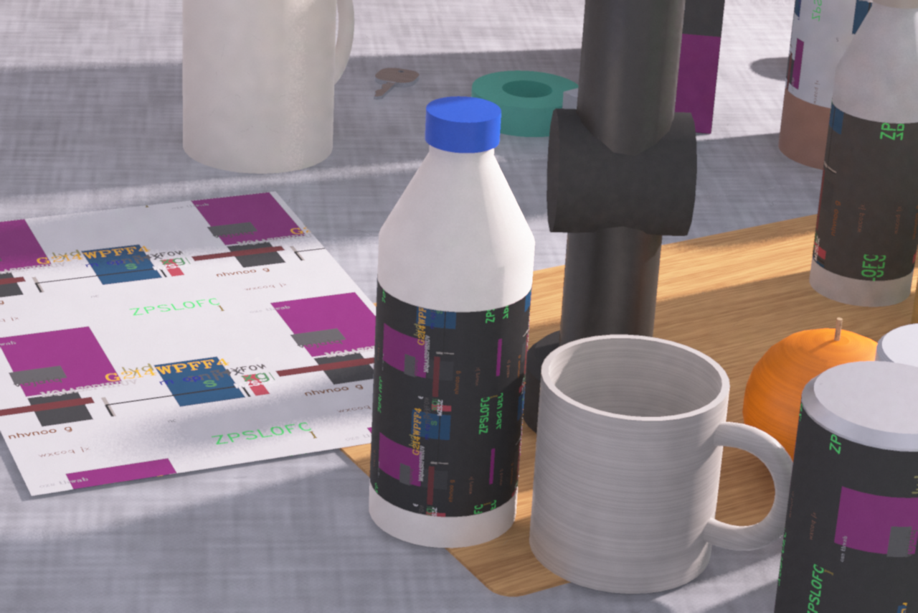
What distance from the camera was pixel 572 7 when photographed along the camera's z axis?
1.646 metres

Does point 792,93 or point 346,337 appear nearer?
point 346,337

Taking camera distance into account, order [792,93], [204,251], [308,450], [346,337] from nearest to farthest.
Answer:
[308,450], [346,337], [204,251], [792,93]

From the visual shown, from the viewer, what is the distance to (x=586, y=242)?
39.58 inches

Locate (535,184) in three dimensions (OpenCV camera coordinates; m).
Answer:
(0.045, -0.072, 1.332)

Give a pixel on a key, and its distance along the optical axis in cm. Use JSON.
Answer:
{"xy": [394, 80], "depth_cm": 147.6}

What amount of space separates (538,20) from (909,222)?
496 mm

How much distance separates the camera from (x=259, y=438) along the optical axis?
1.032 m

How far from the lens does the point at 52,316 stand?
1.135 metres

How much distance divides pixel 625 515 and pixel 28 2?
2.728 ft

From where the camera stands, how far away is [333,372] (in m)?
1.095

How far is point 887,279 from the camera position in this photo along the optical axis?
3.904 ft

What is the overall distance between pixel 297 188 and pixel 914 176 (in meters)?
0.357

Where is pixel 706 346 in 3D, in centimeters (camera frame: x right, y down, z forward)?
(12.5, 2.0, 114.2)

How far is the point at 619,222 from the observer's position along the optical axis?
992 mm

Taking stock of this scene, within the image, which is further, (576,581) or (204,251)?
(204,251)

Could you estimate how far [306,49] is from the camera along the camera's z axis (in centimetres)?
130.5

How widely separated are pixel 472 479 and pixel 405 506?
1.24 inches
